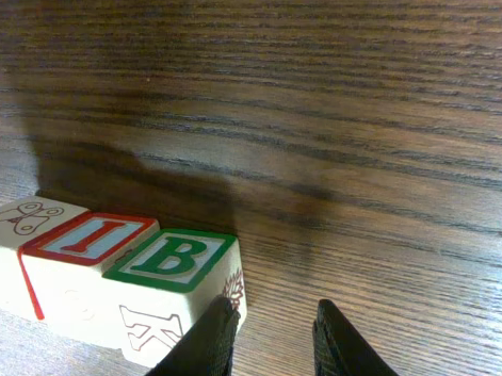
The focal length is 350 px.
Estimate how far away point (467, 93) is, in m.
0.076
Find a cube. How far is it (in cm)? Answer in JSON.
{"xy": [181, 270], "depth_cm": 9.5}
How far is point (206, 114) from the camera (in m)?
0.099
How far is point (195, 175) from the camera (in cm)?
10.8
